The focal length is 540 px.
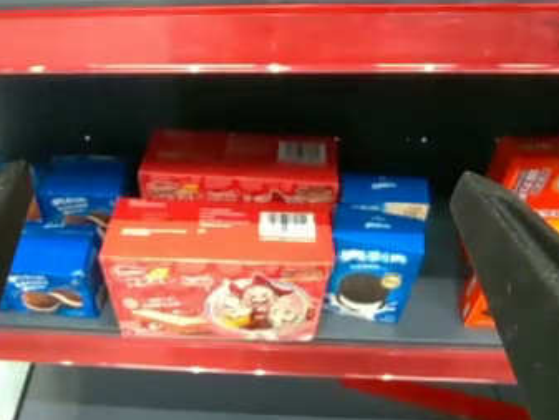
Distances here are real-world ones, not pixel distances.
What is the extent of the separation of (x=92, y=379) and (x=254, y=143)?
1.980 feet

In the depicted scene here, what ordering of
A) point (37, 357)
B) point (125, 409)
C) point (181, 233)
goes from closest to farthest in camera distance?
1. point (181, 233)
2. point (37, 357)
3. point (125, 409)

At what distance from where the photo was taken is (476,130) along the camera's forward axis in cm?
79.3

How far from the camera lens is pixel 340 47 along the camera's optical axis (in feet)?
1.167

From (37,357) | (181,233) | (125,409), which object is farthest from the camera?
(125,409)

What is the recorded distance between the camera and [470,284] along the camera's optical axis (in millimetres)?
673

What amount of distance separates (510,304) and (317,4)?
27.6cm

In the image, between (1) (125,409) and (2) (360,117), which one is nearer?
(2) (360,117)

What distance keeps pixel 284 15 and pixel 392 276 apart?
0.356m

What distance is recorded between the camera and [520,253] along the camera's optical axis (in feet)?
0.349

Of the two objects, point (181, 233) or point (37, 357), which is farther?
point (37, 357)

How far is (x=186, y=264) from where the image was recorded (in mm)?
547

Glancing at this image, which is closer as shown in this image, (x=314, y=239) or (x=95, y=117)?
(x=314, y=239)

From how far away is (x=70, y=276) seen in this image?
607 millimetres

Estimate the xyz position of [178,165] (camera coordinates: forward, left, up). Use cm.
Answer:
(63.9, 11.9, 5.2)

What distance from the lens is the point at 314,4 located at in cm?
34.6

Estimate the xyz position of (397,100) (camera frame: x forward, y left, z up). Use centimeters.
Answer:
(75.2, -14.8, 14.1)

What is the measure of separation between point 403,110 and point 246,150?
0.760ft

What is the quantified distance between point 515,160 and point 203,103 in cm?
37.5

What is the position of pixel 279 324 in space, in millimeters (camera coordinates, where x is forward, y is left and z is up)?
(623, 2, -128)

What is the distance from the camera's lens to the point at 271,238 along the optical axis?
0.568m

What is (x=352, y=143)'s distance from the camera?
797 millimetres

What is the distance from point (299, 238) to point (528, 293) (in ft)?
1.535
